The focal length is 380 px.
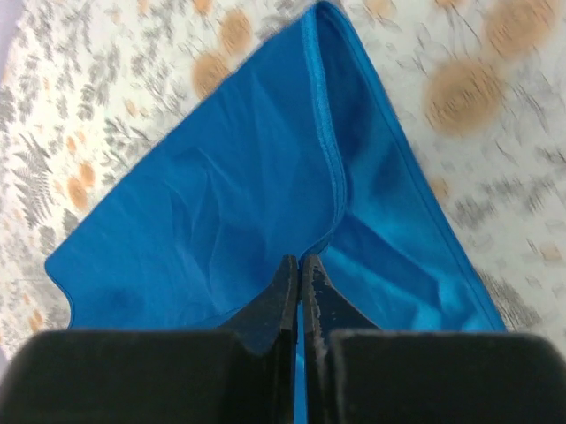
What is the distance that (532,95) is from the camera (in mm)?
178

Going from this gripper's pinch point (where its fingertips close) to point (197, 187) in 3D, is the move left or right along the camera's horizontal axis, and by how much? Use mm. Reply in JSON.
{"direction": "left", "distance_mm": 78}

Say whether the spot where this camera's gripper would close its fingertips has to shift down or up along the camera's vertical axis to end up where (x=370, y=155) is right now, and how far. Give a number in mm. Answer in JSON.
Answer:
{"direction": "up", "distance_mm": 55}

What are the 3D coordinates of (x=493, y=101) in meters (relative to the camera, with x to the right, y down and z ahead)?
(0.107, -0.057, 0.189)

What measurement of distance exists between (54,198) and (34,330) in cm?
32.0

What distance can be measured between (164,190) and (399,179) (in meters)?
0.22

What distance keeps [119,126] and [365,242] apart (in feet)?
0.89

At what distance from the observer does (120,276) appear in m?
0.43

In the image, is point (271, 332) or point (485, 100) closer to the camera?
point (271, 332)

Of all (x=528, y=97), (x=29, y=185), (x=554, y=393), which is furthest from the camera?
(x=29, y=185)

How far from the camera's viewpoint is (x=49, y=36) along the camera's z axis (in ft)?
1.33

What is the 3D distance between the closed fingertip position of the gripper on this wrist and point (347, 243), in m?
0.10

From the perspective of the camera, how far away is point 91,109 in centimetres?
39.7

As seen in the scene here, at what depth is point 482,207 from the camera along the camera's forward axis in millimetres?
205

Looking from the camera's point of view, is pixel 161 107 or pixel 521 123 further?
pixel 161 107

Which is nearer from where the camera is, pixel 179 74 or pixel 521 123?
pixel 521 123

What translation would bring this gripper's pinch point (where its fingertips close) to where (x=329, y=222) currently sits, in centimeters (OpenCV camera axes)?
(2.1, -1.4, 8.6)

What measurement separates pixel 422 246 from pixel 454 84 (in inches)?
3.66

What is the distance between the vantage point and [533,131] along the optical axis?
181 mm

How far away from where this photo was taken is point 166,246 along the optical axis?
0.37 metres

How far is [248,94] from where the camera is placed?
26.8 centimetres

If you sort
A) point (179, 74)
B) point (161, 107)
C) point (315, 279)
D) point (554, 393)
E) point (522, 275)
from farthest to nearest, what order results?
point (161, 107), point (179, 74), point (522, 275), point (315, 279), point (554, 393)

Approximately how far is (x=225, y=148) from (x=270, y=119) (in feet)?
0.17

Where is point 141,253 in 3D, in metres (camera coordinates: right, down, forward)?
(-0.144, 0.042, 0.399)

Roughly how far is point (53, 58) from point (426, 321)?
1.444 feet

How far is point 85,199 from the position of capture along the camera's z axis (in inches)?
17.78

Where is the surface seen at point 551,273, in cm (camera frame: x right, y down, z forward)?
(14.2, 3.2, 19.3)
